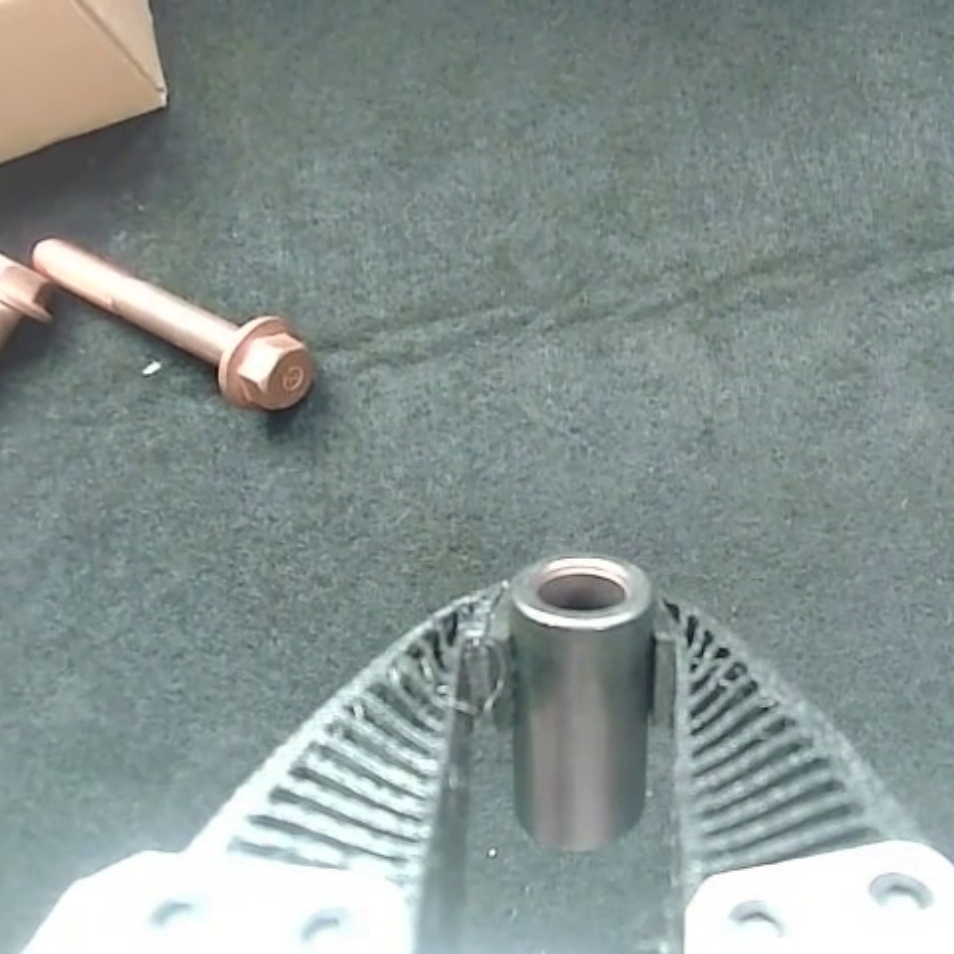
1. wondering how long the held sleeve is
4.1 centimetres
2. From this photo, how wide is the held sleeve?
1.9 centimetres
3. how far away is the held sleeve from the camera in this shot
12.0 centimetres
